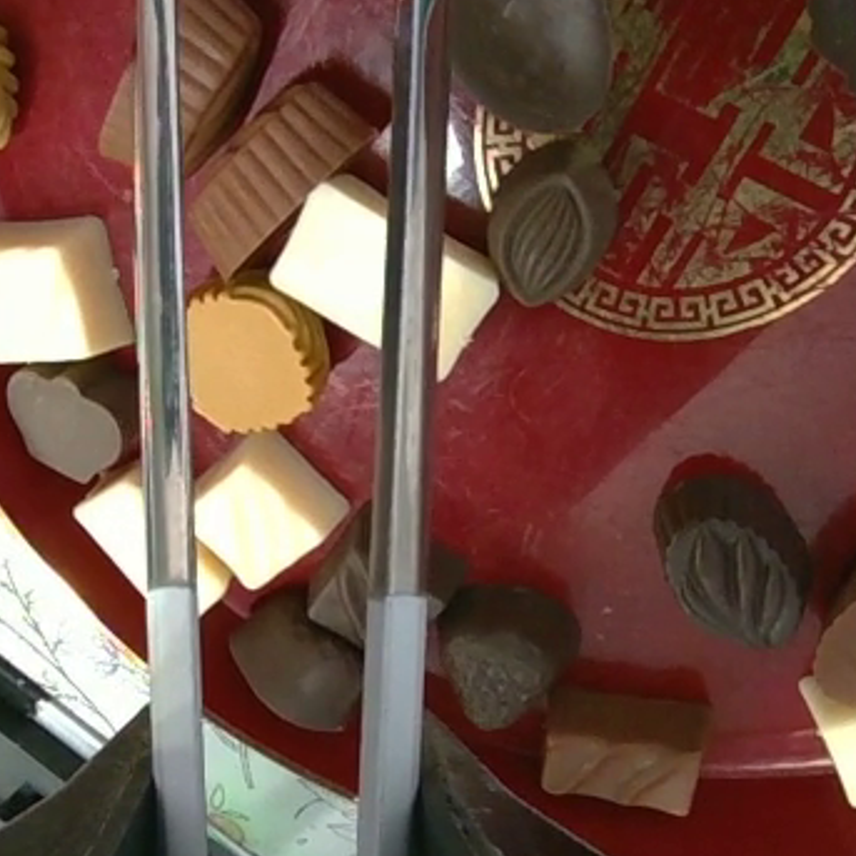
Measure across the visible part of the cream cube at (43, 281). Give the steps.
Physical size ≈ 2.7 cm
Edge pixels: (27, 223), (65, 360)
Size in the image = √((65 − 27)² + (360 − 223)²) = 142 px
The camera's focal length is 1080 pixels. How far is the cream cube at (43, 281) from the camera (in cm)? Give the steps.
Distance from the camera = focal length × physical size ÷ size in the image = 1080 × 2.7 ÷ 142 = 20.5 cm
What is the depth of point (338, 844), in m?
0.301
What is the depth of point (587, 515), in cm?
22.0
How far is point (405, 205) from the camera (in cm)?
10.8
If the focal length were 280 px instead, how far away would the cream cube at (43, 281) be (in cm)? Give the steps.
Distance from the camera = focal length × physical size ÷ size in the image = 280 × 2.7 ÷ 142 = 5.3 cm
